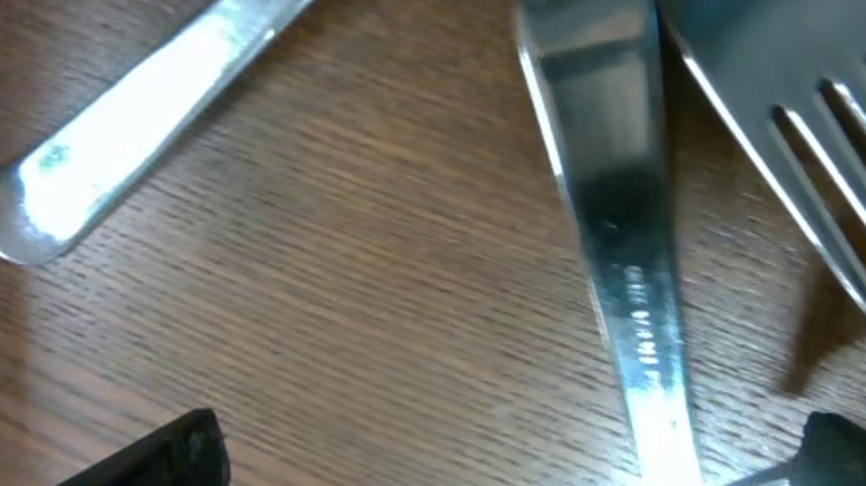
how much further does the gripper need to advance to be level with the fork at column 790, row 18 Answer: 1.6 cm
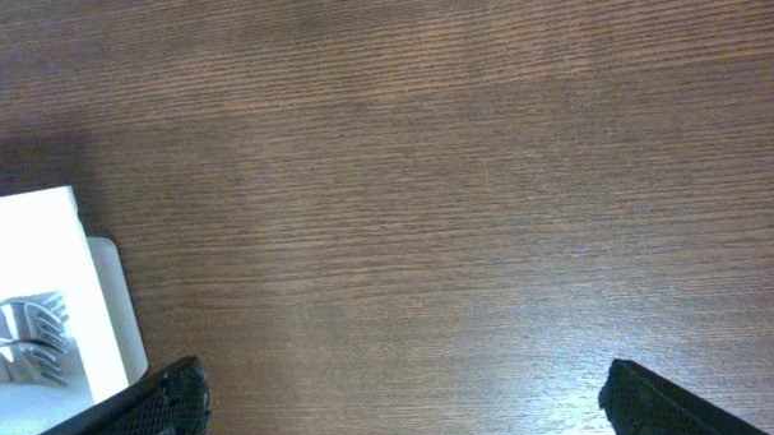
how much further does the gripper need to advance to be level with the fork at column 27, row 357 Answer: 10.8 cm
